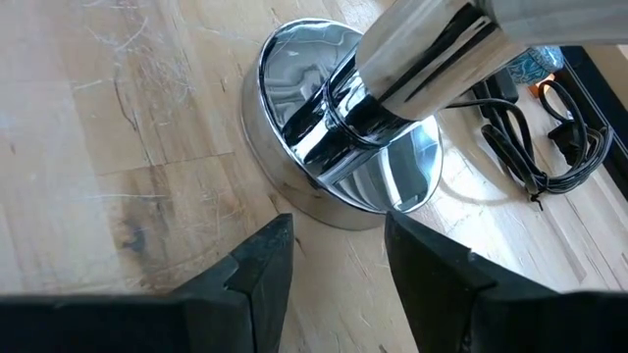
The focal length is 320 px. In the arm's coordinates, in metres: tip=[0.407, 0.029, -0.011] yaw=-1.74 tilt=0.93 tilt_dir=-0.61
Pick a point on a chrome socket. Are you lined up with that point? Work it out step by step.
Chrome socket: pixel (338, 147)
Spot straight below the gripper: (326, 240)
Offset right in the picture ≈ -0.008 m (measured parallel to the ground, though from here the point appears right of the landing spot)
Offset up in the picture ≈ 0.026 m
Picture right, in the arm's axes = (cos(yaw), sin(yaw)) = (cos(-1.74), sin(-1.74)) = (-0.168, -0.986)
Picture up, in the arm's axes = (-sin(yaw), cos(yaw)) = (0.986, -0.168)
Move = offset right × picture right + offset up × picture up = -0.008 × (-0.168, -0.986) + 0.026 × (0.986, -0.168) = (0.027, 0.004) m
Goal = tip + move = (0.407, 0.029) + (0.027, 0.004) = (0.434, 0.033) m
Distance to move = √(0.027² + 0.004²) = 0.027 m
Lined up (within 0.02 m)? 0.027 ≥ 0.02, so no
